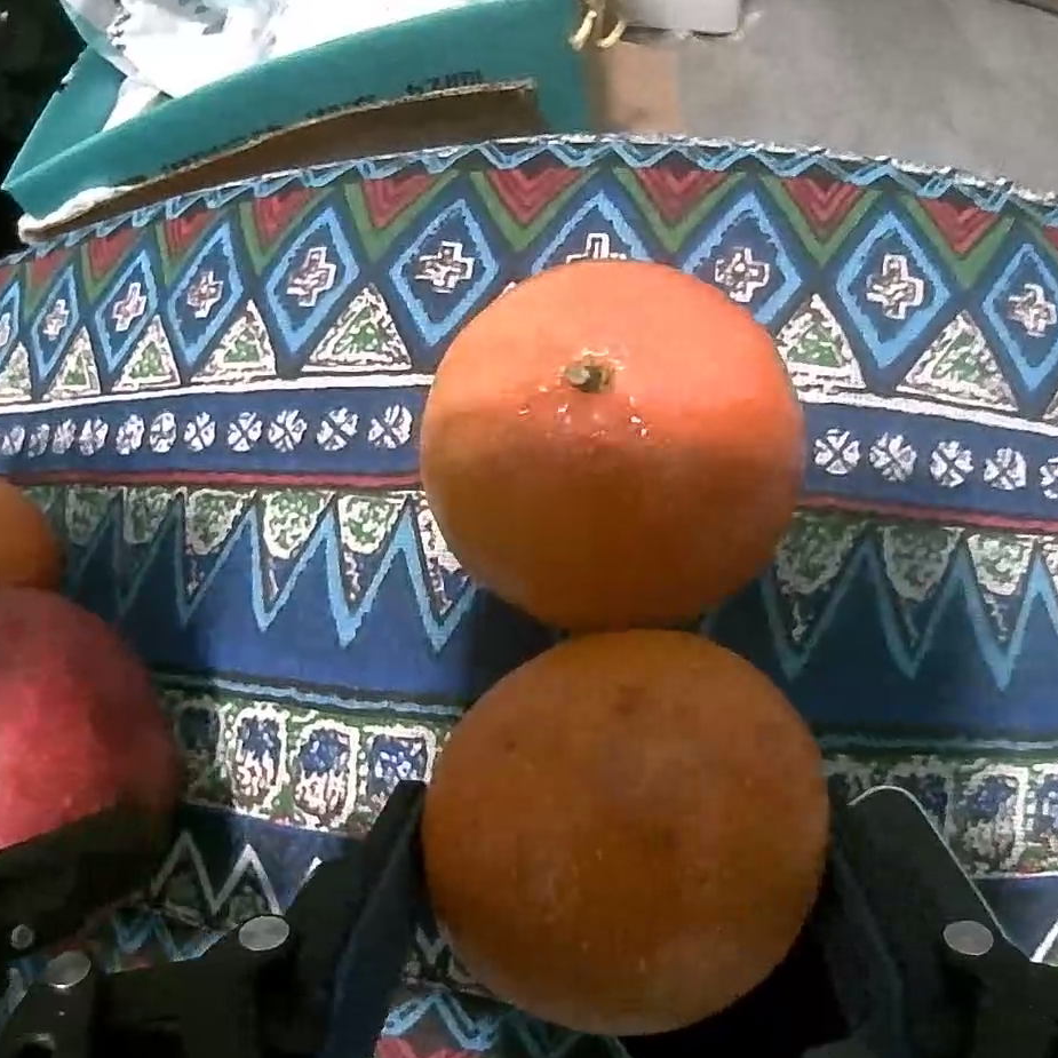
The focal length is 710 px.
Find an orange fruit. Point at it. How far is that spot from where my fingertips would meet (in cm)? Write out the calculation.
Where the fingertips would meet: at (620, 815), depth ≈ 12.9 cm
Orange fruit: at (610, 420), depth ≈ 9.8 cm
Ahead = object depth - fingertip depth = 9.8 - 12.9 = -3.1 cm
Right of the fingertips ≈ -0.2 cm
Down from the fingertips ≈ -6.5 cm
Distance = √(ahead² + right² + down²) = √((-3.1)² + (-0.2)² + (-6.5)²) = 7.2 cm
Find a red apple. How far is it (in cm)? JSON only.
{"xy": [31, 720], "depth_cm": 9.5}
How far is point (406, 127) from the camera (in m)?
0.293
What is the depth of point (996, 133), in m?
0.677
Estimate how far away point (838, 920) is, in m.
0.090
